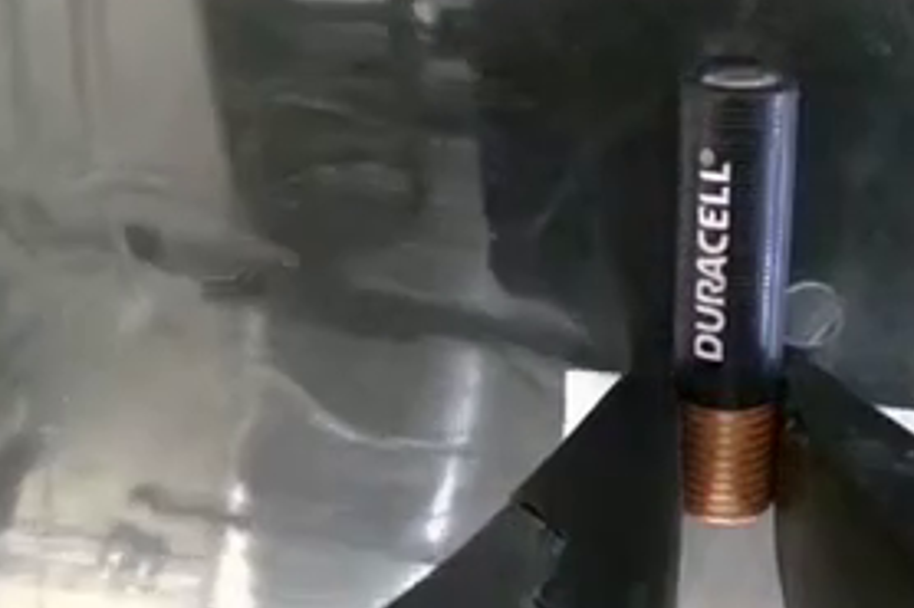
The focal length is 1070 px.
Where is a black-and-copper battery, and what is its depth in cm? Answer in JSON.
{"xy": [738, 287], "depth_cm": 9.3}
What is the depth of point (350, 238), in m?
0.11
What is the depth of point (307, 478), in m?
0.12
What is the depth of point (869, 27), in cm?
9.7
